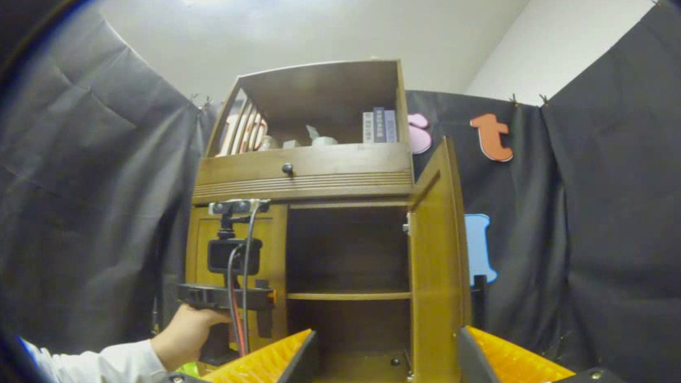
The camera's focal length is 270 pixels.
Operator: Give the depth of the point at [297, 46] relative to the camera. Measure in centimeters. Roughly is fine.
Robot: 205
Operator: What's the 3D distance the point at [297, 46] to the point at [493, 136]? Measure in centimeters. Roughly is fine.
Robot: 192
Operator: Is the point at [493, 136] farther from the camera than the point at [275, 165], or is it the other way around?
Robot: point at [493, 136]
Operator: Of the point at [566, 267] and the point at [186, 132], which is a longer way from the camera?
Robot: point at [186, 132]
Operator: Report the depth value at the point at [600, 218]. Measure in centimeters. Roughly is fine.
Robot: 64
